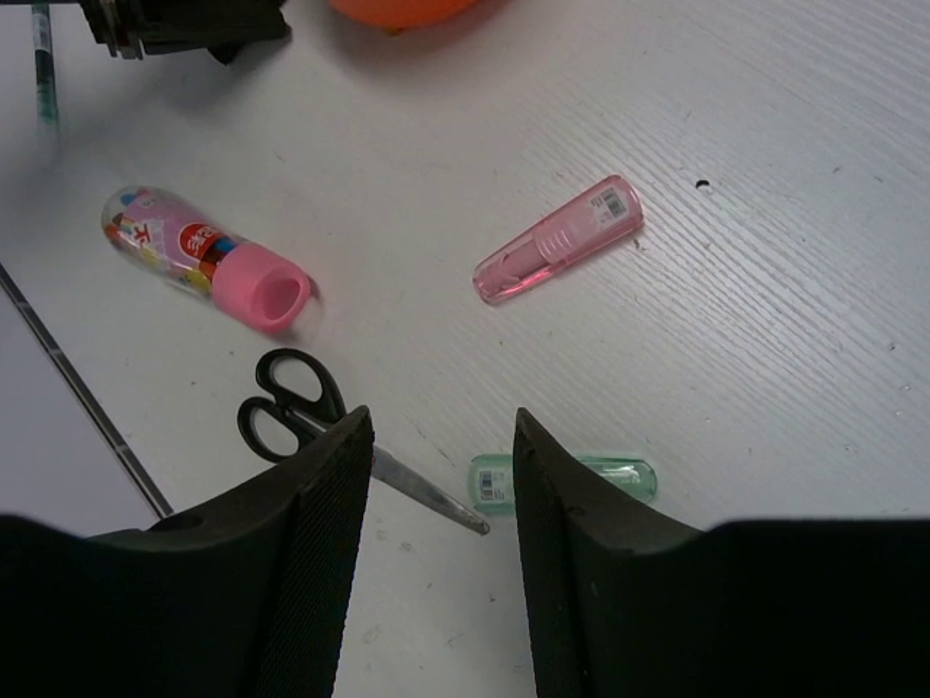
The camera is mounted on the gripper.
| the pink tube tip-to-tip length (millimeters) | 86 |
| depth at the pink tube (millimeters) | 261 |
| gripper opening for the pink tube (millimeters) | 26 |
